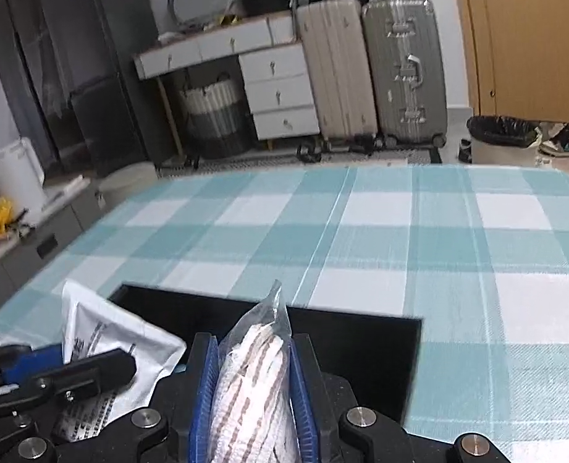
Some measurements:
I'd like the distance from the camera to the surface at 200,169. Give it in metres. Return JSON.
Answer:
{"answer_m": 2.122}
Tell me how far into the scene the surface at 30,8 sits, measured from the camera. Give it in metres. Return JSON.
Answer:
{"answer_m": 1.868}
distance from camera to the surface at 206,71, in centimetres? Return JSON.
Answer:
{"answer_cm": 231.4}
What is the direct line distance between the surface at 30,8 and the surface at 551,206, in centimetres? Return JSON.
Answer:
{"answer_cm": 298.2}
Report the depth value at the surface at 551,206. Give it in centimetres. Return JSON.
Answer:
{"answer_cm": 34.2}
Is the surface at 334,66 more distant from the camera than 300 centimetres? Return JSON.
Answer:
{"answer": false}
